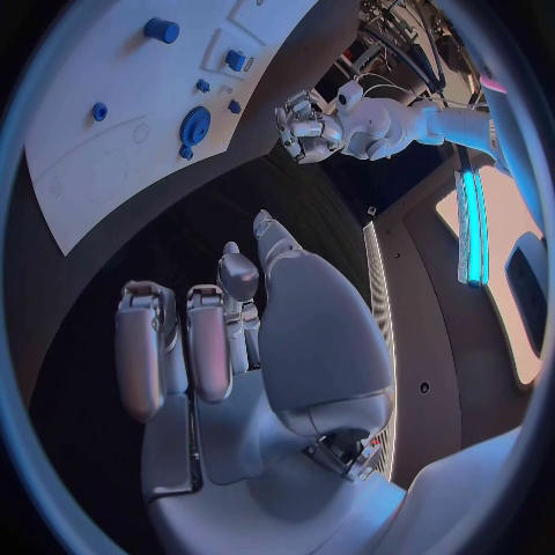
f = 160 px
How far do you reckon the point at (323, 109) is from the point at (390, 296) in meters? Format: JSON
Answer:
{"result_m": 1.853}
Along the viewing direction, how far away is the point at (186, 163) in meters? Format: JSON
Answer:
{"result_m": 0.257}
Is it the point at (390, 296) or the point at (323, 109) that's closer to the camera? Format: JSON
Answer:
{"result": "point at (323, 109)"}
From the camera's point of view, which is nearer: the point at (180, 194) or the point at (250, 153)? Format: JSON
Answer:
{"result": "point at (180, 194)"}
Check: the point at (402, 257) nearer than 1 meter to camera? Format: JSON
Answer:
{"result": false}
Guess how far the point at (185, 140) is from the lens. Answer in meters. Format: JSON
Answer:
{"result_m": 0.194}
